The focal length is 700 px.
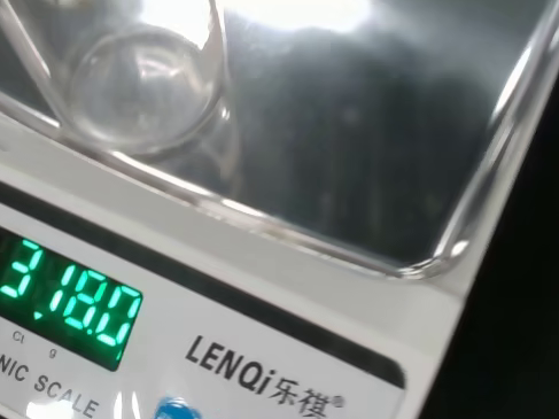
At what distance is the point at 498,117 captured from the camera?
0.189 m

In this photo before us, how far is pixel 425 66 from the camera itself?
19.6cm

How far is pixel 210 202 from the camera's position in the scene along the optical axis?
0.180m

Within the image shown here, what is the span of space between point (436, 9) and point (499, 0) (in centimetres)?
1.8

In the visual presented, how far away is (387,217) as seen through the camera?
17.9cm

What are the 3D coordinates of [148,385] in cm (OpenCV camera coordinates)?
(-3.8, 5.1, 20.2)

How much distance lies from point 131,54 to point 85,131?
0.028 meters

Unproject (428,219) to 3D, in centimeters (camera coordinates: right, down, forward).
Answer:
(3.8, 0.3, 17.9)

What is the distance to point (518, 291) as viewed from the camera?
24.6cm

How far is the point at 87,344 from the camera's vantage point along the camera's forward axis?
20.6 cm

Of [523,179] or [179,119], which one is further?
[523,179]

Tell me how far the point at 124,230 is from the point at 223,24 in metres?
0.066

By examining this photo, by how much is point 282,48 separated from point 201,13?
28 millimetres

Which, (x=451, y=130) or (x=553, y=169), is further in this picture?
(x=553, y=169)

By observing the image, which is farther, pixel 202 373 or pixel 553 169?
pixel 553 169

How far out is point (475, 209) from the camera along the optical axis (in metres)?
0.181

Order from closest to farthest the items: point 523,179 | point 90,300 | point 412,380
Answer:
point 412,380, point 90,300, point 523,179

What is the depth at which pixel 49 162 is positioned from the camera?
20.7cm

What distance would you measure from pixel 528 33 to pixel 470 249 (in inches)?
2.45

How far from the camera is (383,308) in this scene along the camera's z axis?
0.186 meters

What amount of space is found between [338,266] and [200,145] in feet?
0.163

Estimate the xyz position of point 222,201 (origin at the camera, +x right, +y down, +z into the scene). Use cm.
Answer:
(-1.5, -0.2, 18.0)

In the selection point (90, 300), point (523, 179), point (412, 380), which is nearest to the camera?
point (412, 380)
